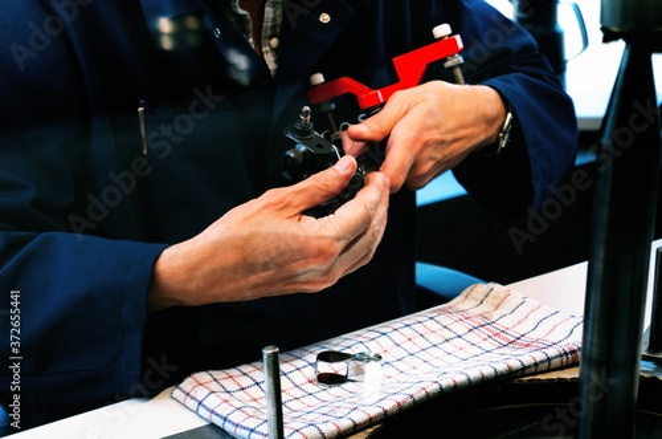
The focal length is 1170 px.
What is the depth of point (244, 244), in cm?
67.3
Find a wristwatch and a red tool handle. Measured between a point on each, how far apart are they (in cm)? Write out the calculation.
Wristwatch: at (501, 138), depth ≈ 84.0 cm
Red tool handle: at (403, 70), depth ≈ 79.9 cm
Difference in the image plane ≈ 8.5 cm
Depth difference = 84.0 − 79.9 = 4.1 cm
Total distance = √(difference in the image plane² + depth difference²) = √(8.5² + 4.1²) = 9.4 cm
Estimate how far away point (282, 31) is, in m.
0.820
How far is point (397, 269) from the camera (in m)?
0.901
